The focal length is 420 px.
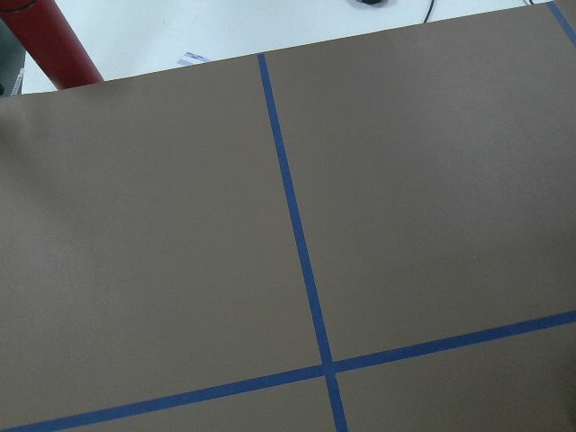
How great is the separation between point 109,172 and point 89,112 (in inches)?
3.82

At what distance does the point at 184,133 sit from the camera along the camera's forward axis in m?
0.504

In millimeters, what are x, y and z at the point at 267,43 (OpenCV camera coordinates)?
(-34, -294, 706)

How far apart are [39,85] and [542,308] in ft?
2.388

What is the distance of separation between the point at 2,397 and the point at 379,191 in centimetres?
42.3

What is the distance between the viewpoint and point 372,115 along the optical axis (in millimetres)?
501

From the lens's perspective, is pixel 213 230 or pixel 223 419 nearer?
pixel 223 419

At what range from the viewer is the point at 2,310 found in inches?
16.68

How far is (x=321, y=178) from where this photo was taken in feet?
1.537

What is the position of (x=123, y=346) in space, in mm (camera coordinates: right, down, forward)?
(-158, 125, 403)

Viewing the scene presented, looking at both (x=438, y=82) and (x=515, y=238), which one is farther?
(x=438, y=82)

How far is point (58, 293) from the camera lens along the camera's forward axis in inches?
16.86

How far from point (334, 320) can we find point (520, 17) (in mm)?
478

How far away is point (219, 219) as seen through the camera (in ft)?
1.490

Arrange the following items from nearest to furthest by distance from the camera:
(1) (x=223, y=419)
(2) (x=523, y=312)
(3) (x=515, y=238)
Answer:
(1) (x=223, y=419) < (2) (x=523, y=312) < (3) (x=515, y=238)

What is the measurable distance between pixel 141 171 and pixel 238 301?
194 millimetres

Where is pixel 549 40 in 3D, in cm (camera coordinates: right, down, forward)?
(33.7, -22.8, 53.5)

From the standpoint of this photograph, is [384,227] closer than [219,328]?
No

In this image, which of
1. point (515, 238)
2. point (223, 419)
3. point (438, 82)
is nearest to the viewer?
point (223, 419)

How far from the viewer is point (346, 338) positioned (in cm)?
39.5

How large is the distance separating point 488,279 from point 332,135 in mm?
229

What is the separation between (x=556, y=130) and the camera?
1.571 feet

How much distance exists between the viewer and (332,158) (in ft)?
1.571
